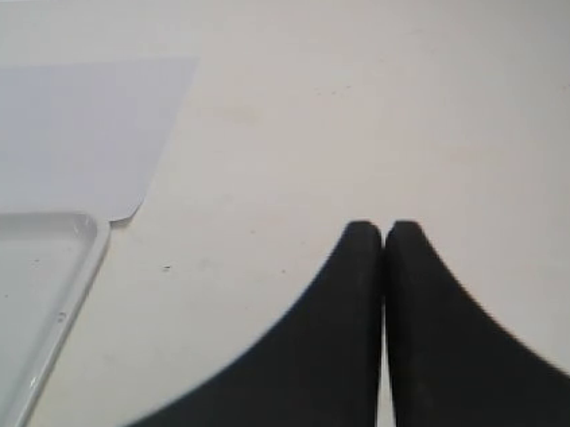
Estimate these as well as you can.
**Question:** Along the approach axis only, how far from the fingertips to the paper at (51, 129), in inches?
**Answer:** 13.8 in.

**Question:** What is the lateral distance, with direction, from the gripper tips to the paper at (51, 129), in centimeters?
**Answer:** Left by 22.9 cm.

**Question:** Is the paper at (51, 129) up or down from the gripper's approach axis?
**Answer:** Down.

